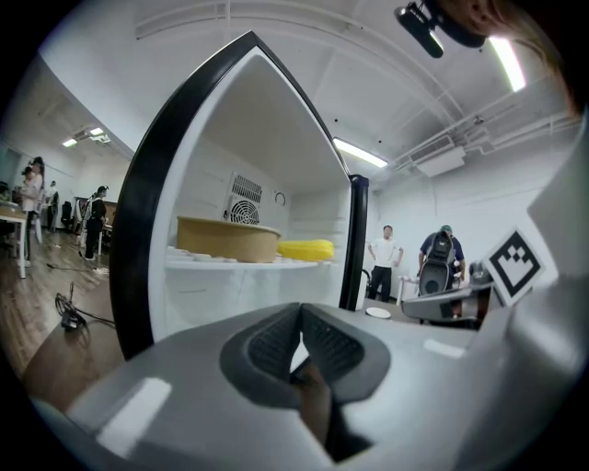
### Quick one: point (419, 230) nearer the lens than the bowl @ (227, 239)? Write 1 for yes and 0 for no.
0

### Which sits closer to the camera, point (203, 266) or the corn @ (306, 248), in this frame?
Point (203, 266) is closer.

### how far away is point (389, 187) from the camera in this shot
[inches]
Approximately 146.2 inches.

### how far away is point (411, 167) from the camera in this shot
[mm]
Its depth is about 2746 millimetres.

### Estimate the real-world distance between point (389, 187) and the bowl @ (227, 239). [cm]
Approximately 485.8 centimetres.

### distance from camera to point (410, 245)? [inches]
I'd say 112.7 inches.

